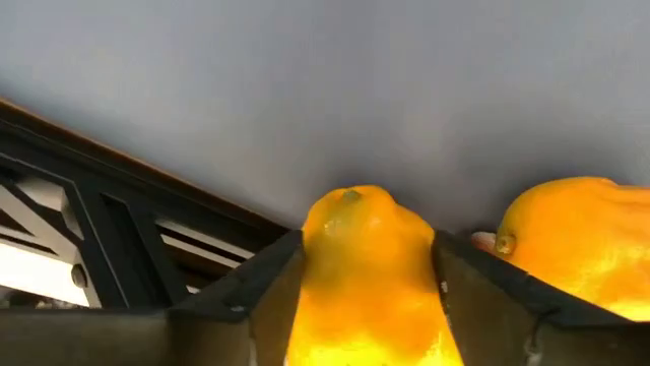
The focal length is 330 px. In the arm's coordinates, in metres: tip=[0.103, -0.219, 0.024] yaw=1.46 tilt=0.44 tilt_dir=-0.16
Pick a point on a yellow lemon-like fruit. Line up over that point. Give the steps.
Yellow lemon-like fruit: pixel (358, 275)
Going straight down, the gripper lands at: (358, 243)
Offset right in the picture: about -0.001 m
Offset up in the picture: about 0.009 m (measured parallel to the ground, though from here the point appears below the landing spot)
Picture right, in the arm's axes = (cos(yaw), sin(yaw)) = (cos(1.46), sin(1.46)) = (0.111, 0.994)
Picture up, in the arm's axes = (-sin(yaw), cos(yaw)) = (-0.994, 0.111)
Move = offset right * picture right + offset up * picture up = -0.001 * (0.111, 0.994) + 0.009 * (-0.994, 0.111) = (-0.009, 0.000) m
New position = tip + move = (0.103, -0.219) + (-0.009, 0.000) = (0.094, -0.219) m
Distance to move = sqrt((-0.009)^2 + 0.000^2) = 0.009 m
Lined up before the move (within 0.02 m)? 0.009 < 0.02, so yes
